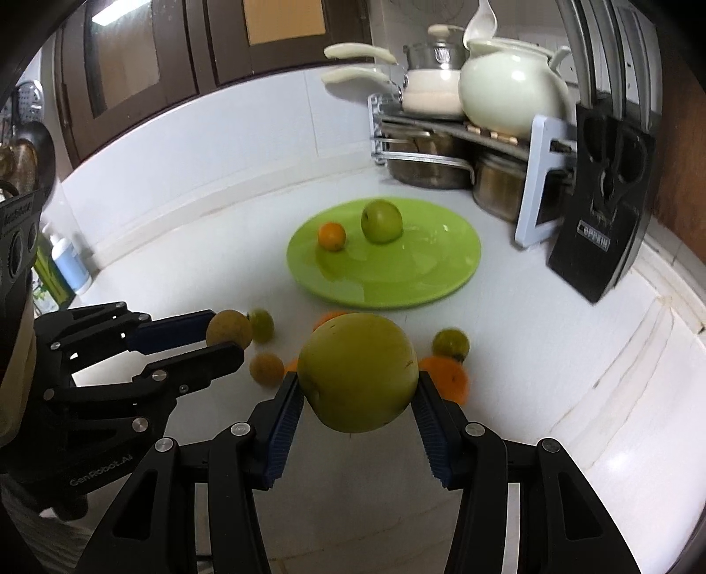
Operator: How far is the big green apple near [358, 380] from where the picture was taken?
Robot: Approximately 9.0 cm.
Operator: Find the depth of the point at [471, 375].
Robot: Approximately 19.1 cm.
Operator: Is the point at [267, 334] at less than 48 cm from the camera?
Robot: Yes.
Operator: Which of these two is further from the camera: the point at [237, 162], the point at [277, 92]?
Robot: The point at [237, 162].
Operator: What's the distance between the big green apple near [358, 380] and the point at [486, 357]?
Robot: Approximately 15.4 cm.
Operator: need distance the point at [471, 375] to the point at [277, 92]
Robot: Approximately 56.6 cm.
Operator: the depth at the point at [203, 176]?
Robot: Approximately 45.0 cm.
